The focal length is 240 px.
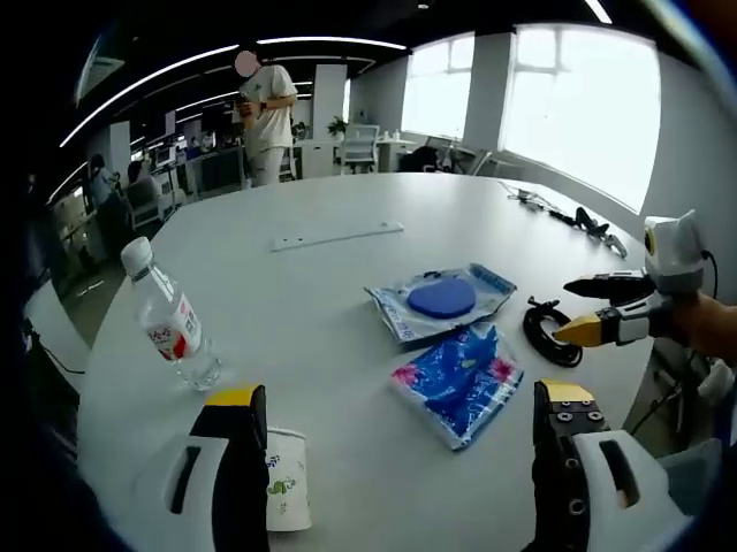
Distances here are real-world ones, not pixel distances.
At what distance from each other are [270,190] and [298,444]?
894 mm

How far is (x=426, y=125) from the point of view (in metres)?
3.302

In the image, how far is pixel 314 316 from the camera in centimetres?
31.5

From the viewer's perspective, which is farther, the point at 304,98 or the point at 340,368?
the point at 304,98

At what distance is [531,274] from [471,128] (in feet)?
9.819

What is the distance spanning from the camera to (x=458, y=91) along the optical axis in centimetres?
253.8

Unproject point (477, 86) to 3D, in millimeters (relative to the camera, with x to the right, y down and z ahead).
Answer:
(1073, -2490, 2196)

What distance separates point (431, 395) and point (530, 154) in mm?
2734

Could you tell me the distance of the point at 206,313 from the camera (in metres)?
0.292

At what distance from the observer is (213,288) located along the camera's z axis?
339 mm

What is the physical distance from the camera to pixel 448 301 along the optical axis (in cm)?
34.1

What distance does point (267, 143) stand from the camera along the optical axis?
1.239 metres

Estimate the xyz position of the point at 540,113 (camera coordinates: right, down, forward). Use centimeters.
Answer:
(152.1, -175.0, 169.5)

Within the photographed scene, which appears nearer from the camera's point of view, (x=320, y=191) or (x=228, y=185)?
(x=320, y=191)

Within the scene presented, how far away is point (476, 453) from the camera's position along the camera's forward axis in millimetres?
181

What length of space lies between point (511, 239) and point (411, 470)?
575 millimetres

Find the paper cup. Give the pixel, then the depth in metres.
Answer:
(287, 477), 0.117 metres

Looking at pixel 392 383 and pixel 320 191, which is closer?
pixel 392 383
